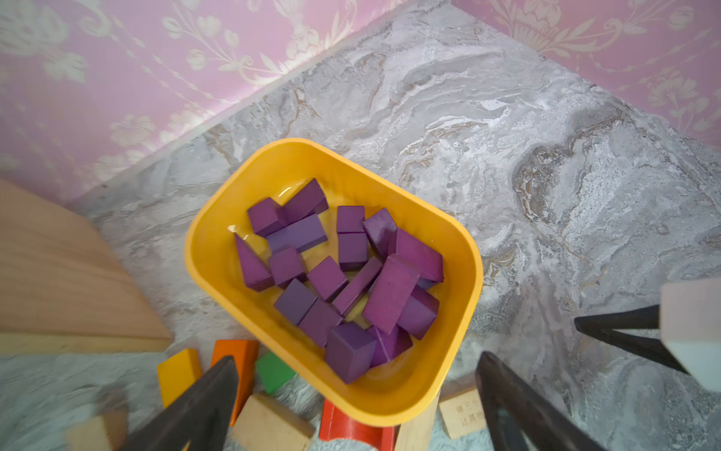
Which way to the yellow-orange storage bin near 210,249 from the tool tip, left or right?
left

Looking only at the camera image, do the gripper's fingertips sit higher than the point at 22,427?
yes

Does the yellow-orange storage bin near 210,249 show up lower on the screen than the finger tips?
no

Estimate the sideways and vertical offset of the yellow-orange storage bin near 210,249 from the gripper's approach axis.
141 millimetres left, 44 millimetres down

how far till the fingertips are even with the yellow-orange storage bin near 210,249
142 millimetres

